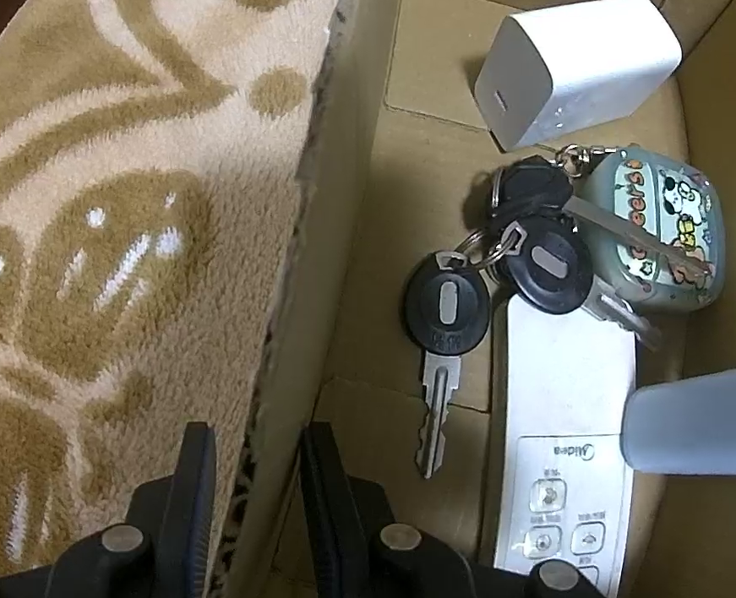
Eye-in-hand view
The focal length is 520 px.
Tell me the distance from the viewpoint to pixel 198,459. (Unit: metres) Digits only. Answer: 0.094
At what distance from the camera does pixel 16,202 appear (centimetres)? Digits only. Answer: 18.7
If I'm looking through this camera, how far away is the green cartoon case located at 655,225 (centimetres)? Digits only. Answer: 15.3
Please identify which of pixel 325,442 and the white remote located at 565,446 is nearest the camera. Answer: pixel 325,442
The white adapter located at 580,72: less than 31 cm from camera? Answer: yes
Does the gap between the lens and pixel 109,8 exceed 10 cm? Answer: yes
